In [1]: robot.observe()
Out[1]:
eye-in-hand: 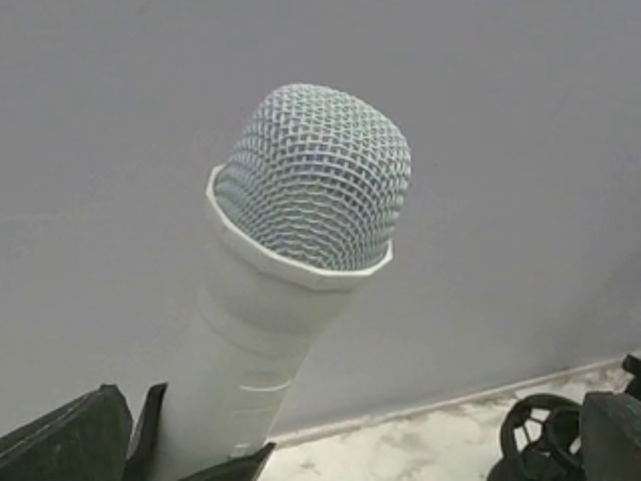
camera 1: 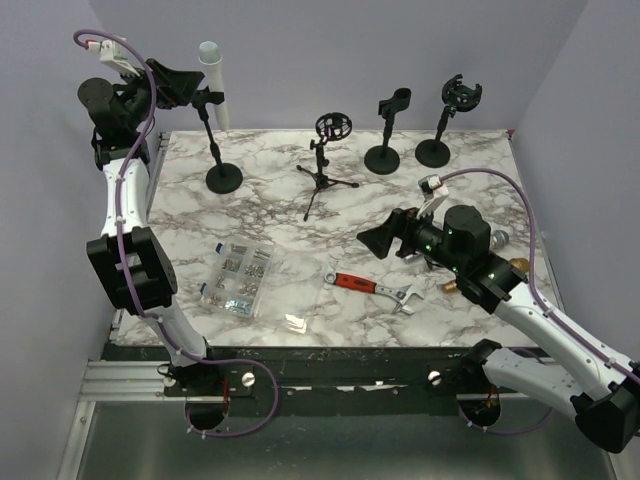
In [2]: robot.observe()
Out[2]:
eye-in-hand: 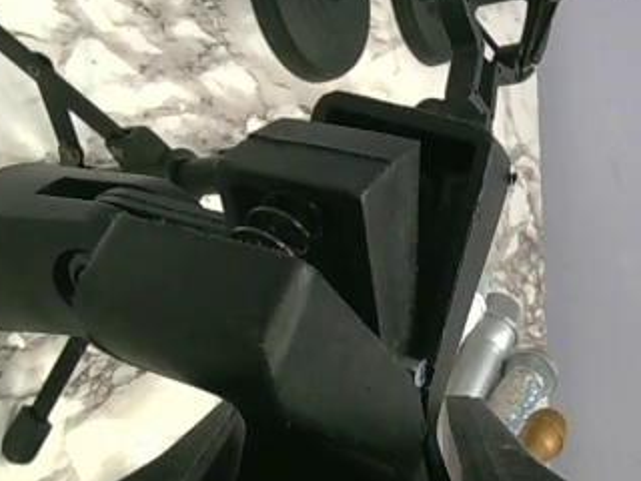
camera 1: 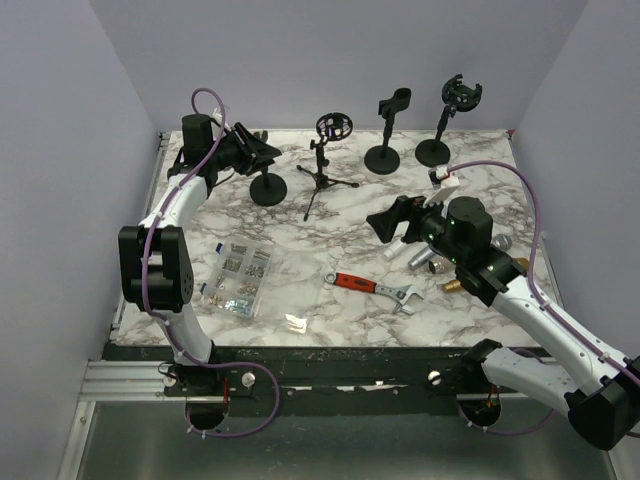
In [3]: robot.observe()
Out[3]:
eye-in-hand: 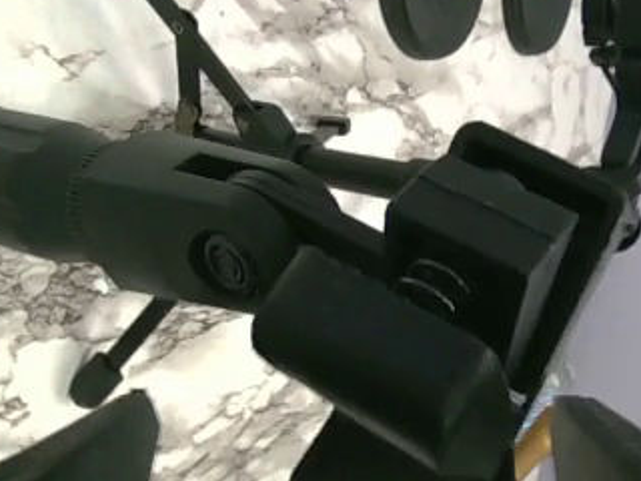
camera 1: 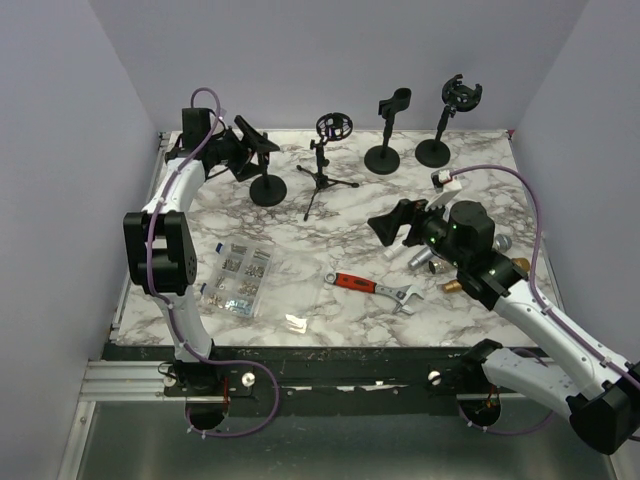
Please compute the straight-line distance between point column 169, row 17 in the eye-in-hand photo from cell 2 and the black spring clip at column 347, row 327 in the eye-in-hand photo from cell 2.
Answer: about 13 inches
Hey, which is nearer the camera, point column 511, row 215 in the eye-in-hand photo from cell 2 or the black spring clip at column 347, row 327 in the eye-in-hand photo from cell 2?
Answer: the black spring clip at column 347, row 327 in the eye-in-hand photo from cell 2
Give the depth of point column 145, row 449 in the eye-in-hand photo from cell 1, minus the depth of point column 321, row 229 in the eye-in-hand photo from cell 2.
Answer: 4 inches
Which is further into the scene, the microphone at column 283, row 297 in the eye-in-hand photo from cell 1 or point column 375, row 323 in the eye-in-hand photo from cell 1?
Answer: point column 375, row 323 in the eye-in-hand photo from cell 1
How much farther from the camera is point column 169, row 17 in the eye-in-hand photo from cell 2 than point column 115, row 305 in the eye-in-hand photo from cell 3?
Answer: 3 inches
